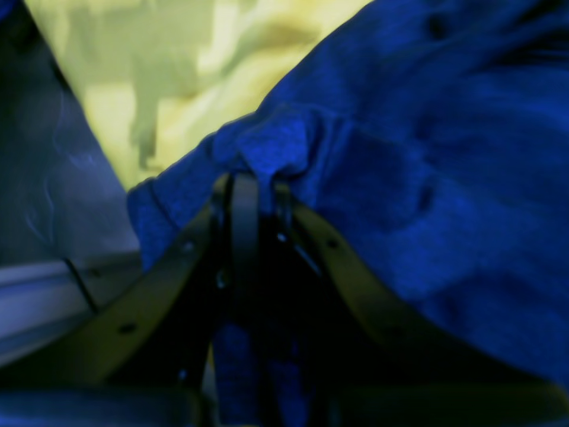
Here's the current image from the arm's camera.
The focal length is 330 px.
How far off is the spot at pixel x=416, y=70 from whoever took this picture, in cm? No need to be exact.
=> Looks like 13 centimetres.
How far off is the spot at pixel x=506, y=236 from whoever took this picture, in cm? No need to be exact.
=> Looks like 12 centimetres.
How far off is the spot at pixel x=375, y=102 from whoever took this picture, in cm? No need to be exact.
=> Looks like 13 centimetres.
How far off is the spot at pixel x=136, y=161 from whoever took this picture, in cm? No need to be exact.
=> Looks like 20 centimetres.
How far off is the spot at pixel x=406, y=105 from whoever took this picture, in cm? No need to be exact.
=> Looks like 13 centimetres.
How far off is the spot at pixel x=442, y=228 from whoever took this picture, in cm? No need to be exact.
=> Looks like 12 centimetres.
